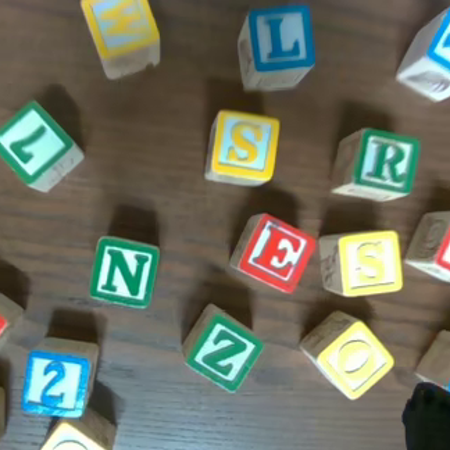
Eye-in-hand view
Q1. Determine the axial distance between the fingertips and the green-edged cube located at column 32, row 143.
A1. 14.1 centimeters along the approach axis.

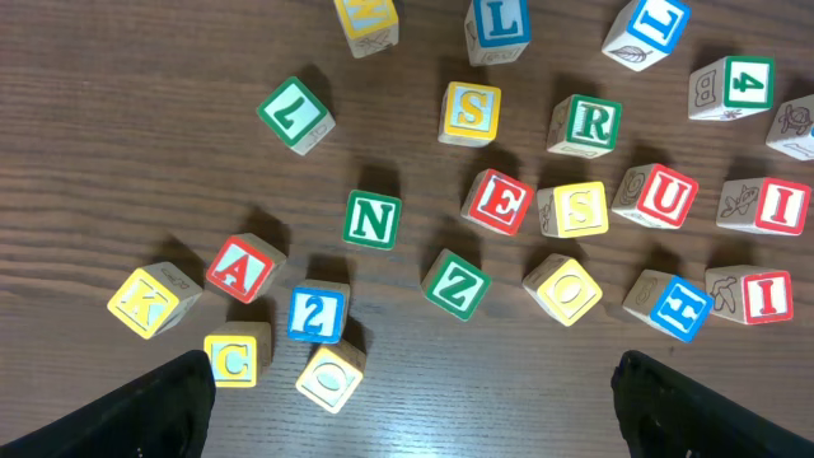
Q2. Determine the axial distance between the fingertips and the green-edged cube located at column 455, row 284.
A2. 12.8 centimeters along the approach axis.

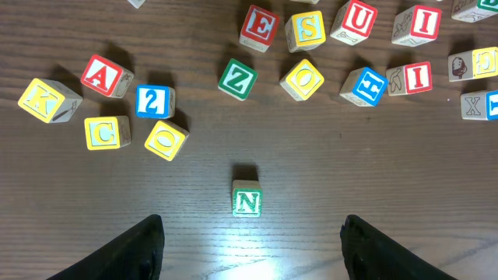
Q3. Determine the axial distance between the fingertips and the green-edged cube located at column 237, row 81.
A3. 17.0 centimeters along the approach axis.

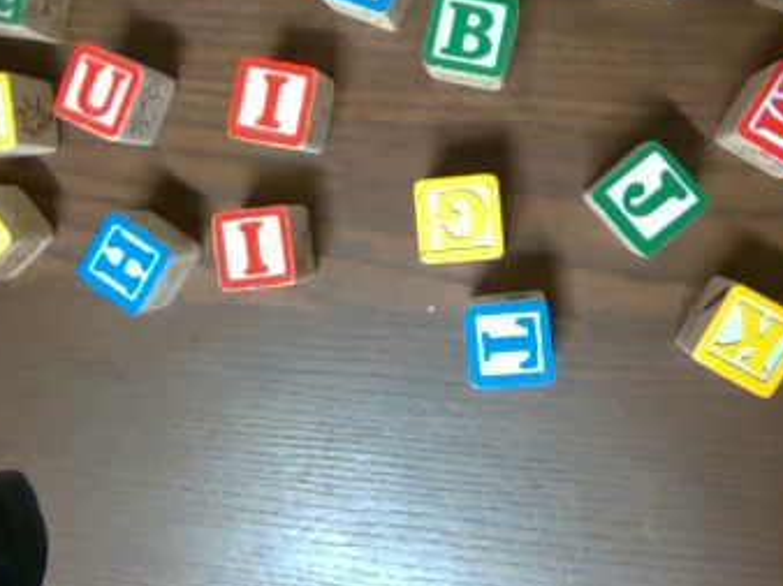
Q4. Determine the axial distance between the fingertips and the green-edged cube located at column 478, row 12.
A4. 20.3 centimeters along the approach axis.

